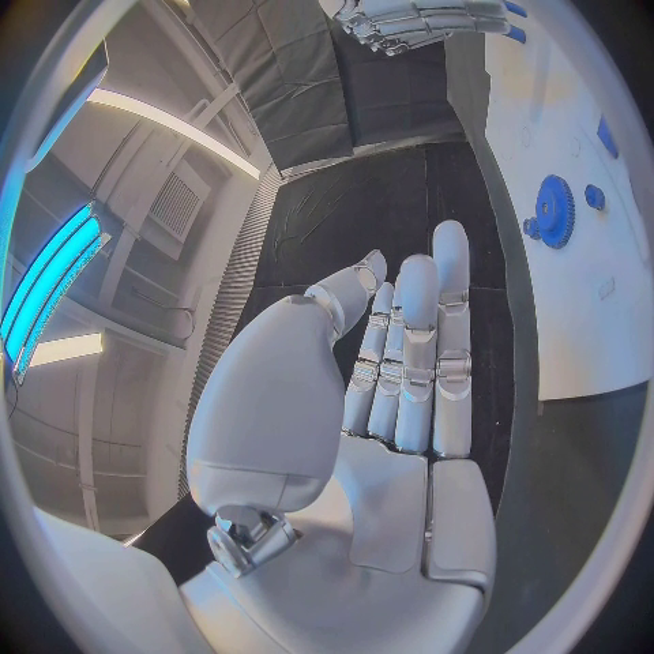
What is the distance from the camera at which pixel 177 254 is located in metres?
1.384

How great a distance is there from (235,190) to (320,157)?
120.5cm

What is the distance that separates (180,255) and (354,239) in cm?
168.7

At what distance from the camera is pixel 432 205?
706 mm

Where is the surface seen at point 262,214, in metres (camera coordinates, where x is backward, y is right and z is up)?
(-1.285, -0.523, 0.706)

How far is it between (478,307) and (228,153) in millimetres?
1856

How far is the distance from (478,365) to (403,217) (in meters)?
0.590

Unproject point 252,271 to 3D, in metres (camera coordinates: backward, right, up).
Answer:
(-1.121, -0.498, 0.293)

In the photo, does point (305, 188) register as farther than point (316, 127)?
Yes

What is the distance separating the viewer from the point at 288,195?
3.948 ft

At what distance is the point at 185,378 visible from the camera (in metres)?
1.122

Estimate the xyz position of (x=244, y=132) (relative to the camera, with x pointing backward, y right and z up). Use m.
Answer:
(-1.661, -1.048, 1.927)

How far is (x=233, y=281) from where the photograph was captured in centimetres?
119.4

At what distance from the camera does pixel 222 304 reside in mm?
1174

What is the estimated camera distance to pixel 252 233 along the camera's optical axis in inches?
49.68

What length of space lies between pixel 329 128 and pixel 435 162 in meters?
0.637

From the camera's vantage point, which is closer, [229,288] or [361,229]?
[361,229]

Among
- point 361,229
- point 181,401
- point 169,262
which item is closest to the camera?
point 361,229

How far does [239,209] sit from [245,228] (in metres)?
0.357

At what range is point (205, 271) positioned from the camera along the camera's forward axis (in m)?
1.405

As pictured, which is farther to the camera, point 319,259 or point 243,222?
point 243,222

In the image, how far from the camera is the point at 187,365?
115.4 centimetres

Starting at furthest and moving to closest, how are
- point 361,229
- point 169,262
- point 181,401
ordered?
point 169,262 > point 181,401 > point 361,229
